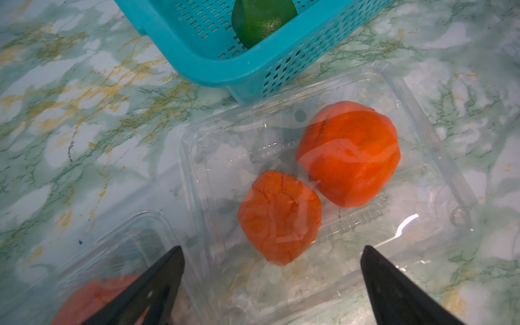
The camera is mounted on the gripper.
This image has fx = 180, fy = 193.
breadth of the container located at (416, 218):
26.2 cm
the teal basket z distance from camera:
23.5 cm
